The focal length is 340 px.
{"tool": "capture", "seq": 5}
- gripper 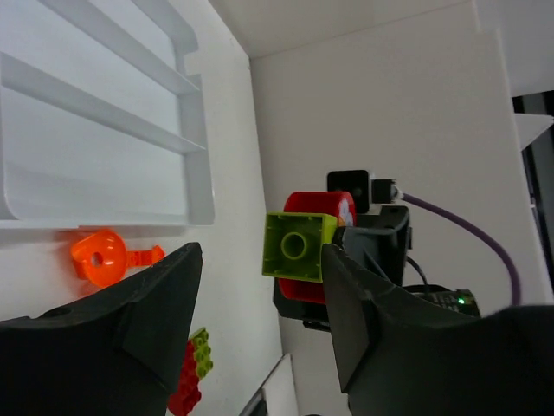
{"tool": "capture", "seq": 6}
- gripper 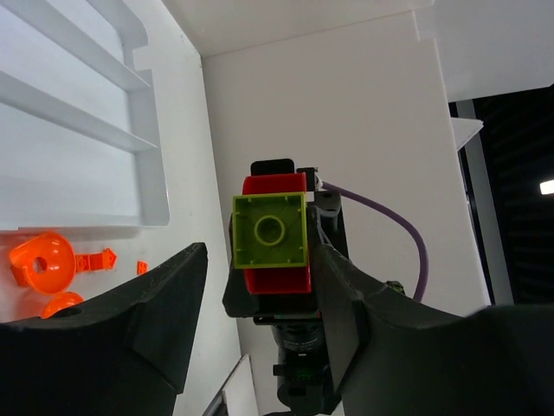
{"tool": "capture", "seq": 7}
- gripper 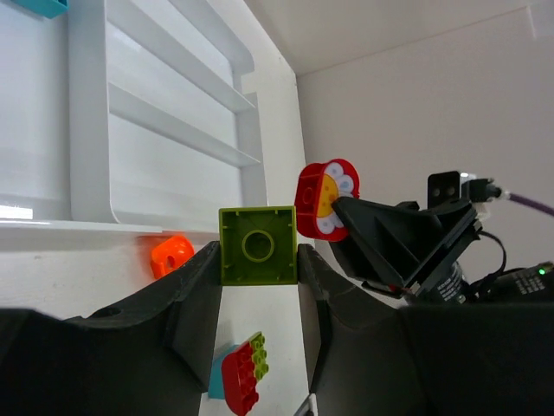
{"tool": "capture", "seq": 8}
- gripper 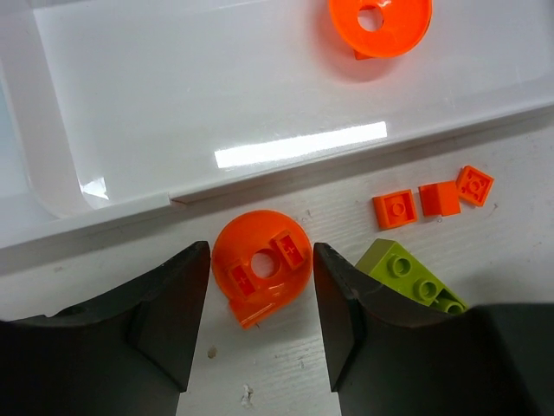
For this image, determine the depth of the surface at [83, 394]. 2.3in
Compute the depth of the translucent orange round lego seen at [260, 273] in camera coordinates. 6.0in
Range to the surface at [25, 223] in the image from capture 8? 5.7in
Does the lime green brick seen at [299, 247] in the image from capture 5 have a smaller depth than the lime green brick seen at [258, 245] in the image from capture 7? no
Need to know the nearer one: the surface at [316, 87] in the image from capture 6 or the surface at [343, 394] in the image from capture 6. the surface at [343, 394] in the image from capture 6
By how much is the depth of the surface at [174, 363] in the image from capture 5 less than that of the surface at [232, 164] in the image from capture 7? 13.3in
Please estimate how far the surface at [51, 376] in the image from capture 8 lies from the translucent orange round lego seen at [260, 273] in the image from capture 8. 4.1in
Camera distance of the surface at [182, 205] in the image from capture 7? 13.5in
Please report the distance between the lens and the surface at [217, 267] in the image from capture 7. 5.1in
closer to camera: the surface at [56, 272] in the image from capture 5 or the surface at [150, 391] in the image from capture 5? the surface at [150, 391] in the image from capture 5
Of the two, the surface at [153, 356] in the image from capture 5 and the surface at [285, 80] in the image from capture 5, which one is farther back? the surface at [285, 80] in the image from capture 5
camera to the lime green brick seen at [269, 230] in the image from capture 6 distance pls 6.2in
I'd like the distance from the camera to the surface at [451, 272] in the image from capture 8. 6.8in
